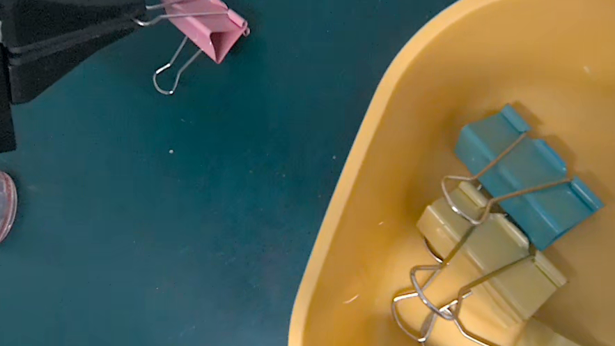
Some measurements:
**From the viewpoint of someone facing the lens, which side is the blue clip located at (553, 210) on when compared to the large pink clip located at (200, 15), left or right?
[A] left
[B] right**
A

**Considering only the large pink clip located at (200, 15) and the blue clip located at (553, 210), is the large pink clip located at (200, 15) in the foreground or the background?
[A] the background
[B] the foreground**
A

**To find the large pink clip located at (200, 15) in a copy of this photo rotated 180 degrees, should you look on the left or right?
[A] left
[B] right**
B

